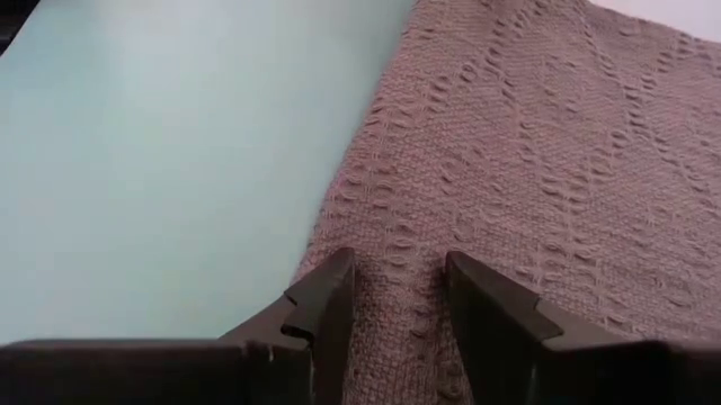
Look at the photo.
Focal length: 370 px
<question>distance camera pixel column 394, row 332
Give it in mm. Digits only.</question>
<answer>104</answer>
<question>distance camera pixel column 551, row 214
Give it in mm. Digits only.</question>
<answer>131</answer>
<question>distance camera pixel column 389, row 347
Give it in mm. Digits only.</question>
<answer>103</answer>
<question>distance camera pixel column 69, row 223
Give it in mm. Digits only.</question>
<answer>118</answer>
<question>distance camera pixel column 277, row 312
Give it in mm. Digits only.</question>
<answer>67</answer>
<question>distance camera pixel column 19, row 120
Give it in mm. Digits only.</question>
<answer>133</answer>
